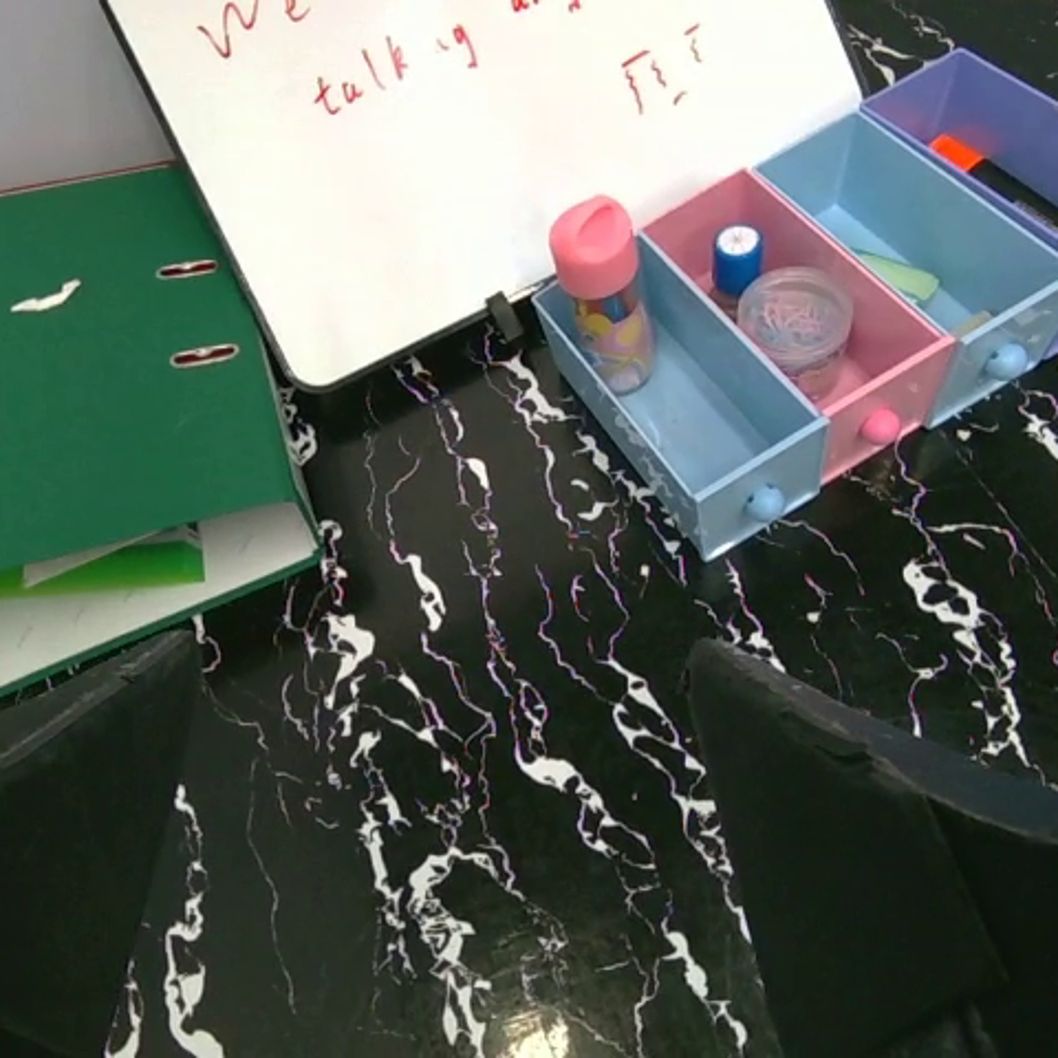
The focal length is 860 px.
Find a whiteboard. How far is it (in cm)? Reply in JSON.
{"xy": [386, 155], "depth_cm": 54.3}
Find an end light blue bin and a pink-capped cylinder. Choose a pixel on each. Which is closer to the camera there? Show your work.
End light blue bin: pixel (856, 177), depth: about 52.3 cm
Pink-capped cylinder: pixel (591, 236), depth: about 42.5 cm
Compare the depths: 42.5 < 52.3
Closer: pink-capped cylinder
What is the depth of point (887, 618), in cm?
43.5
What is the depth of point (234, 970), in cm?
43.7
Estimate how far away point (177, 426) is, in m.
0.495
